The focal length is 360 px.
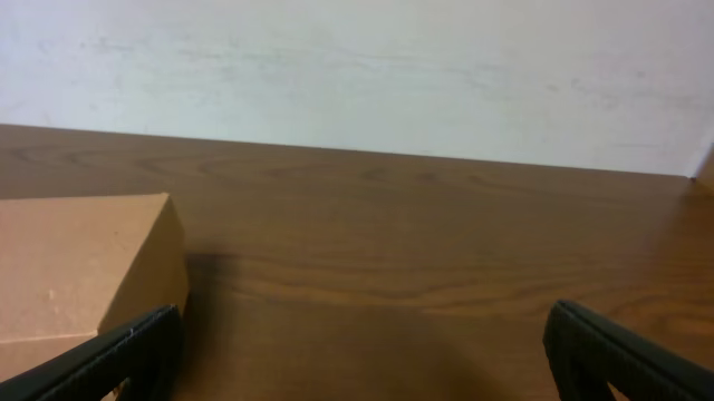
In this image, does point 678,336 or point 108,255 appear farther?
point 678,336

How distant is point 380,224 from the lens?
0.433m

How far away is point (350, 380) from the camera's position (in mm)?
261

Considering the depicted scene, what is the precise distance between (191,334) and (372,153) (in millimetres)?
404

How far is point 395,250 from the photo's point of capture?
393 millimetres

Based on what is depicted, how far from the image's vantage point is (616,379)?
0.070m

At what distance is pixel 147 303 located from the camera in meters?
0.218

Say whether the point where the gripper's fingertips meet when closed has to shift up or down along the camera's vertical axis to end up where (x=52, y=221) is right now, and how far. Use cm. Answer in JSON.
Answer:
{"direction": "up", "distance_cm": 2.0}

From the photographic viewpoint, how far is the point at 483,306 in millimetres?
331

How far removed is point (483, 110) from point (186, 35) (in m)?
0.452

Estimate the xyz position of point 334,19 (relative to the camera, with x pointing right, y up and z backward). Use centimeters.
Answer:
(-2.7, 24.7, -49.7)

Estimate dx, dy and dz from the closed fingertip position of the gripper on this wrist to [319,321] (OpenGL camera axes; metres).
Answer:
(-0.029, -0.069, -0.210)

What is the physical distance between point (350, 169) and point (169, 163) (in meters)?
0.267

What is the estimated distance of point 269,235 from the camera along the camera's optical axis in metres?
0.400

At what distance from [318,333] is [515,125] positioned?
1.443ft

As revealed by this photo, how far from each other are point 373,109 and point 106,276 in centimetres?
43.7

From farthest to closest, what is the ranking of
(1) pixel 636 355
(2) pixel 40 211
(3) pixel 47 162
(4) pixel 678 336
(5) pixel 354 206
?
(3) pixel 47 162
(5) pixel 354 206
(4) pixel 678 336
(2) pixel 40 211
(1) pixel 636 355

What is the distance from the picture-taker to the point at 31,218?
9.30 inches

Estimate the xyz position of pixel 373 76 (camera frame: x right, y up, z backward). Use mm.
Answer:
(28, 180, -531)

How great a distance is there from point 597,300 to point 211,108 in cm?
57.1

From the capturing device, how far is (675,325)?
0.325 m

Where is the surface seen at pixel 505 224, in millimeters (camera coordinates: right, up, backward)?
(190, -32, -451)

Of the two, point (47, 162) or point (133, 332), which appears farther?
point (47, 162)

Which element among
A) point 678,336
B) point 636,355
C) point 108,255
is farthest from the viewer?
point 678,336

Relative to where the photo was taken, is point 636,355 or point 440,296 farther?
point 440,296

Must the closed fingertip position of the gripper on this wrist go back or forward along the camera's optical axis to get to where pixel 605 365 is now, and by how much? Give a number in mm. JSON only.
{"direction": "back", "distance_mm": 22}

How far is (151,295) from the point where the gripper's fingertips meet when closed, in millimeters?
184
